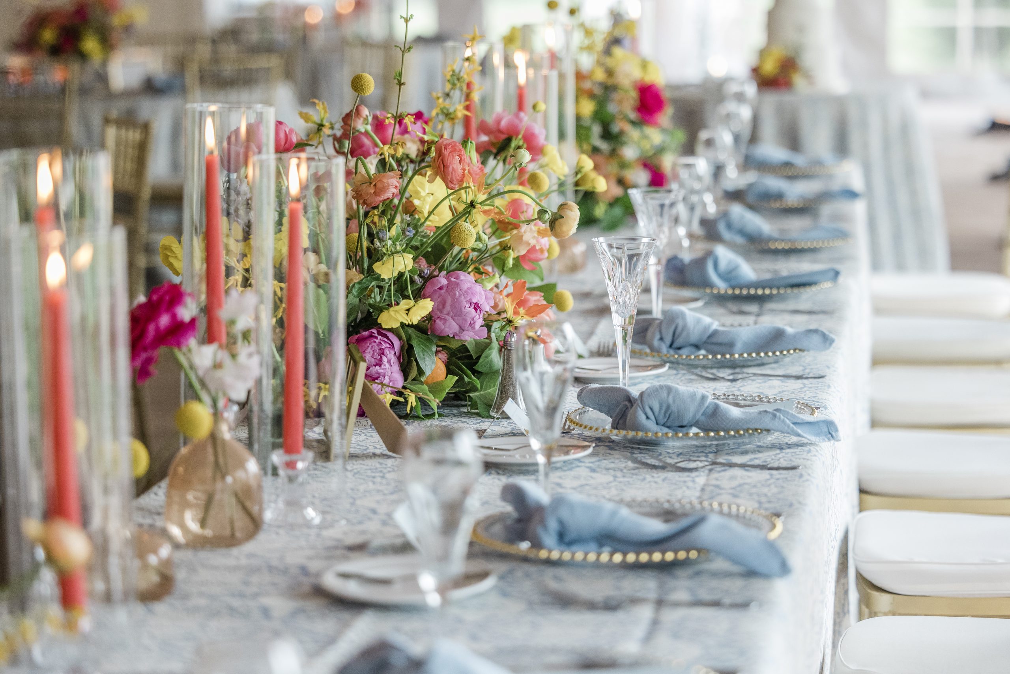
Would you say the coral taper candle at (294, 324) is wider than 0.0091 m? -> yes
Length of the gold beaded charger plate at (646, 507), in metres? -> Around 0.33 m, longest side.
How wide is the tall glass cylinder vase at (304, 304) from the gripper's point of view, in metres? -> I'd estimate 0.08 m.
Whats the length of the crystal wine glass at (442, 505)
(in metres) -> around 0.17 m
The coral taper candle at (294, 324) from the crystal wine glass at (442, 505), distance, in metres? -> approx 0.40 m
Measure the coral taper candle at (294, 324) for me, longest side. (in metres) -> 0.32 m end to end.
